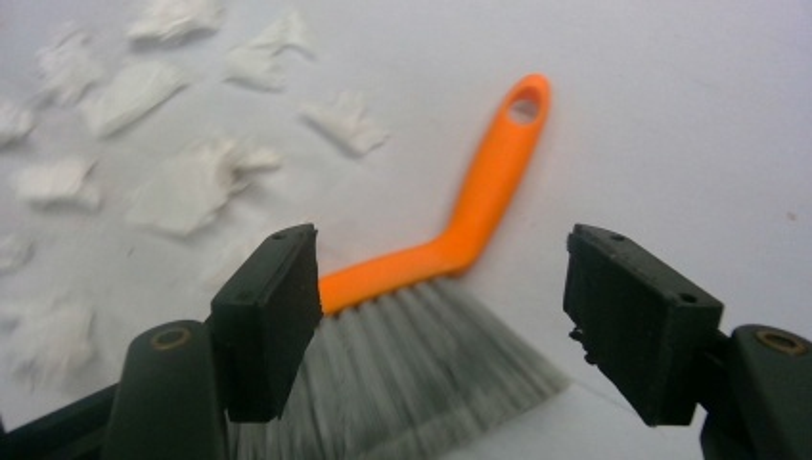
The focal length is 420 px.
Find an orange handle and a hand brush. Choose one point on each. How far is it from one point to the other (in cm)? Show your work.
Orange handle: at (441, 257), depth ≈ 17.3 cm
Hand brush: at (422, 372), depth ≈ 15.9 cm
Offset across the image ≈ 4.4 cm
Depth offset = 17.3 - 15.9 = 1.4 cm
Distance = √(offset across the image² + depth offset²) = √(4.4² + 1.4²) = 4.6 cm
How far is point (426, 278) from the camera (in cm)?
17.2
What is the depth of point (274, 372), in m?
0.071
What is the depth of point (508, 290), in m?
0.183
